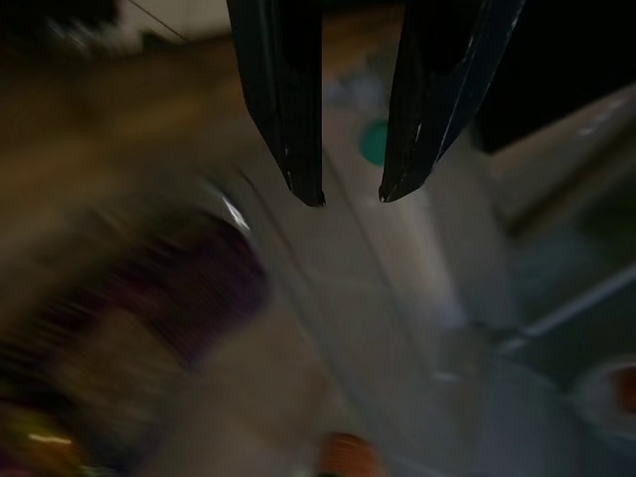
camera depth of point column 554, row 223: 86.0cm
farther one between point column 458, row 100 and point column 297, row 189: point column 297, row 189
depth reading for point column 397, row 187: 9.6cm
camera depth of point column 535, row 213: 88.6cm
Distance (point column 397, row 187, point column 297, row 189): 2.4cm
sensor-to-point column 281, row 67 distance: 6.6cm
